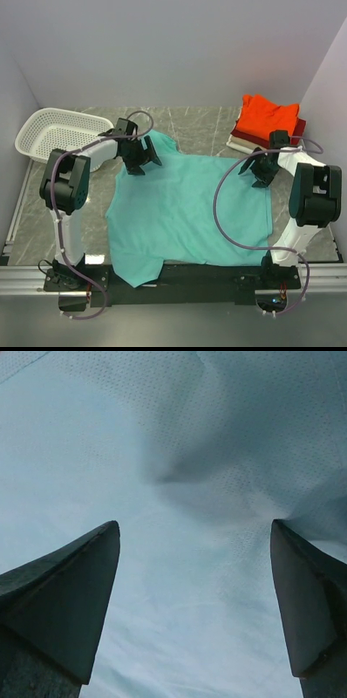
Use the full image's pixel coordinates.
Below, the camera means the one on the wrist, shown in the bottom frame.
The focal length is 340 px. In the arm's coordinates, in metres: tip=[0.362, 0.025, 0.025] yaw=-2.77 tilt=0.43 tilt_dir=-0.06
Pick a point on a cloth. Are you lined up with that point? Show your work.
Cloth: at (199, 436)
Going straight down, the gripper lands at: (203, 512)
Offset right in the picture ≈ -0.001 m
Offset up in the picture ≈ 0.041 m
Picture right, in the arm's axes = (cos(yaw), sin(yaw)) = (cos(-2.77), sin(-2.77)) = (-0.932, -0.363)
Picture up, in the arm's axes = (-sin(yaw), cos(yaw)) = (0.363, -0.932)
Move = offset right × picture right + offset up × picture up = -0.001 × (-0.932, -0.363) + 0.041 × (0.363, -0.932) = (0.016, -0.038) m
Goal = tip + move = (0.362, 0.025) + (0.016, -0.038) = (0.378, -0.013) m
Distance to move = √(0.016² + (-0.038)²) = 0.041 m
Lined up (within 0.02 m)? 0.041 ≥ 0.02, so no
